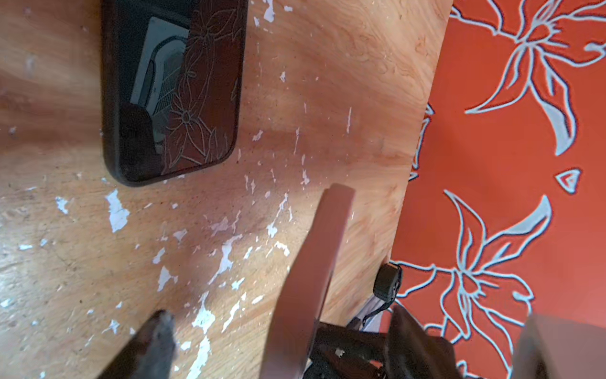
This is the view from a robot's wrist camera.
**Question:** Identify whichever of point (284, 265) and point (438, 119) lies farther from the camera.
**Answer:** It's point (438, 119).

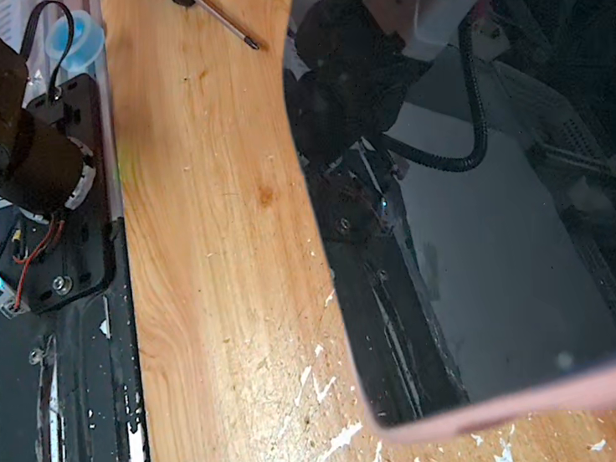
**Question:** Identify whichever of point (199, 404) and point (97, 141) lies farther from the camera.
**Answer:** It's point (97, 141).

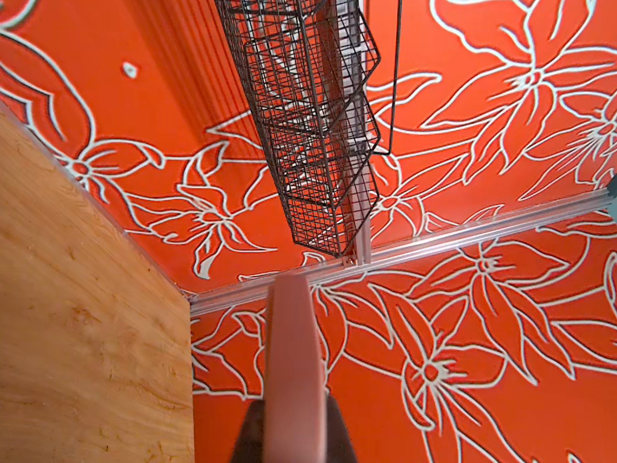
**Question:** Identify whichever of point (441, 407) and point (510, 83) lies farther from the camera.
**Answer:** It's point (441, 407).

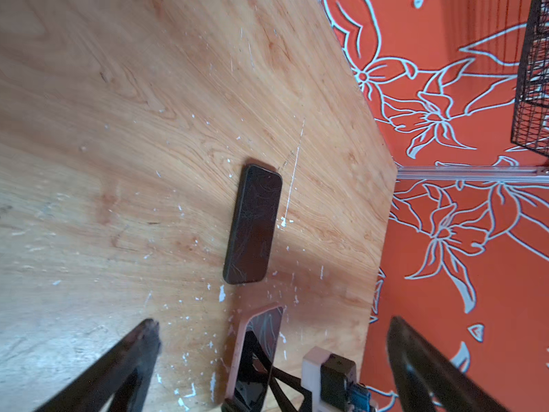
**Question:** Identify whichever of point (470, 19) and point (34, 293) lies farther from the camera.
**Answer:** It's point (470, 19).

